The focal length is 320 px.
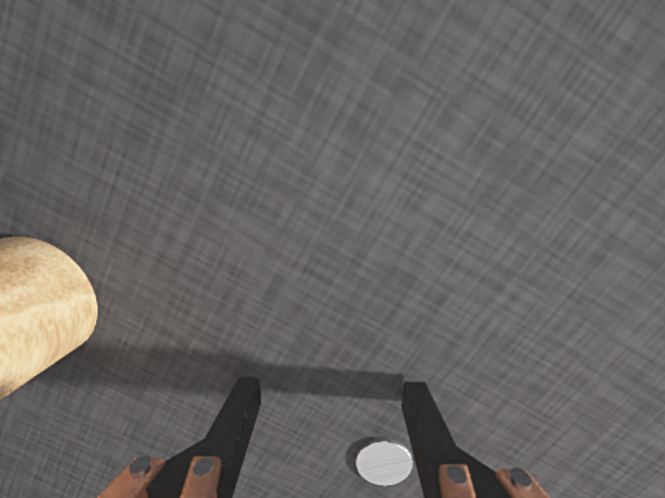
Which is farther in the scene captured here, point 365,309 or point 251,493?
point 251,493

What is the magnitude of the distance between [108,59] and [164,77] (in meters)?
0.017

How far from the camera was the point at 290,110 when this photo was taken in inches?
3.62

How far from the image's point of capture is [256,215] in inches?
3.98

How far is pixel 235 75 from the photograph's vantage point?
0.296ft

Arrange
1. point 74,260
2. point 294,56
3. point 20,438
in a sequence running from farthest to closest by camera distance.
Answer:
1. point 20,438
2. point 74,260
3. point 294,56

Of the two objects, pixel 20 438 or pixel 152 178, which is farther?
pixel 20 438

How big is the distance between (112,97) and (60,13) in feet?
0.079

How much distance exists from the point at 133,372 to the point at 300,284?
0.075 metres

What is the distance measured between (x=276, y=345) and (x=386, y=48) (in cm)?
9.9

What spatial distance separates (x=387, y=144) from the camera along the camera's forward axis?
0.093 meters

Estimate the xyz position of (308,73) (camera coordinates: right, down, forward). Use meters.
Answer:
(-0.007, -0.049, 0.089)

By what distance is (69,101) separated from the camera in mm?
95

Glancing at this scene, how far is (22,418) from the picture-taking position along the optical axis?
0.130m

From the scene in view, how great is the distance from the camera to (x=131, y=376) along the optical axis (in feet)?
0.398

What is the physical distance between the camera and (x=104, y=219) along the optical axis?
0.104 meters

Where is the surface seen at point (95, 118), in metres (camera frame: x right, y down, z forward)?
(-0.071, -0.039, 0.096)

